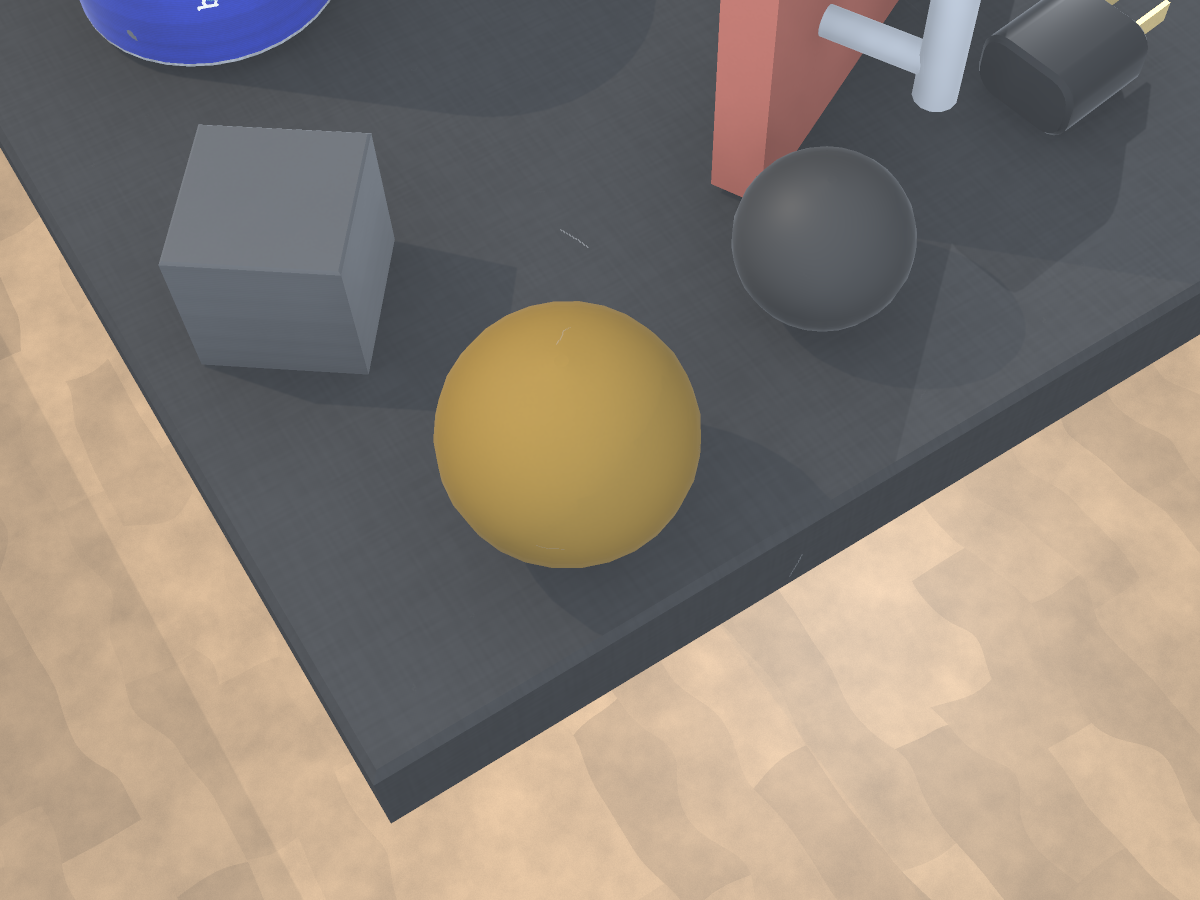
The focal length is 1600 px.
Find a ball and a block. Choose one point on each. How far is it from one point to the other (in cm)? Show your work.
Ball: pixel (824, 238), depth ≈ 35.3 cm
Block: pixel (280, 248), depth ≈ 35.2 cm
Offset across the image ≈ 12.0 cm
Depth offset = 35.3 - 35.2 = 0.1 cm
Distance = √(offset across the image² + depth offset²) = √(12.0² + 0.1²) = 12.0 cm
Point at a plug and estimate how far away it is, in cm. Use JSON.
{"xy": [1065, 59], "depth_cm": 40.2}
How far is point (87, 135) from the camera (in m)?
0.425
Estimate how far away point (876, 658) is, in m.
1.303
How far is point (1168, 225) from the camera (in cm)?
40.0
